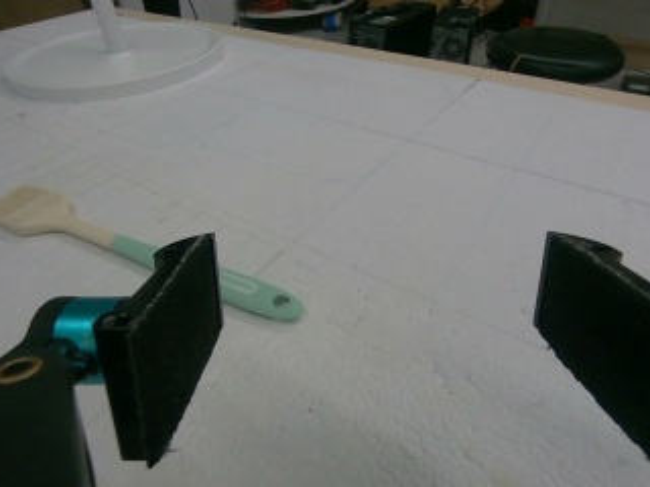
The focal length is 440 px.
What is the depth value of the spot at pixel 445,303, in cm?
18.5 cm

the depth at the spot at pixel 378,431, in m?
0.144 m

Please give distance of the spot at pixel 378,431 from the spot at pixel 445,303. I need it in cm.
6.4 cm

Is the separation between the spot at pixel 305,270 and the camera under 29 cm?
Yes

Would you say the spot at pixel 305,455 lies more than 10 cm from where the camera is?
Yes

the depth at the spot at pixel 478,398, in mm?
151 mm

